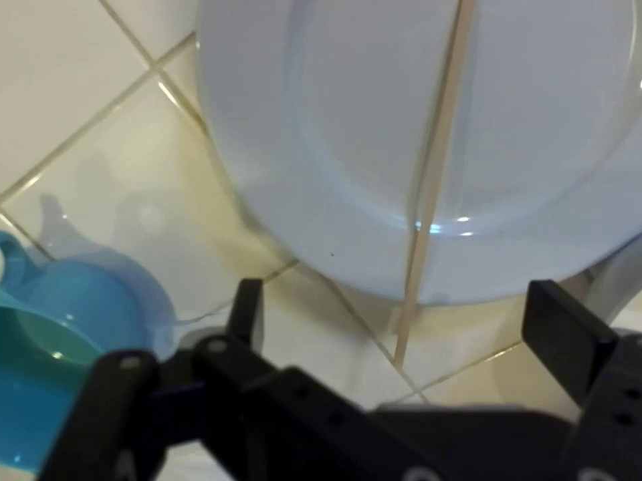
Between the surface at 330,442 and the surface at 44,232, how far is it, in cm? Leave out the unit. 22.5
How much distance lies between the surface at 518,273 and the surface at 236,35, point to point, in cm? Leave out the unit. 16.2
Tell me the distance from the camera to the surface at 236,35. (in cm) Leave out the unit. 19.0
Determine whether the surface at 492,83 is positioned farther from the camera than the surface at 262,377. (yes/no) Yes.
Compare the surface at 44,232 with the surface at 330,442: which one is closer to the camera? surface at 330,442
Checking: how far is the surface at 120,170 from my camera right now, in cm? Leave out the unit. 23.3
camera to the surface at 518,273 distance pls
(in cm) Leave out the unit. 23.1
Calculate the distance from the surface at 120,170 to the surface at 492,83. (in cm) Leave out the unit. 17.3
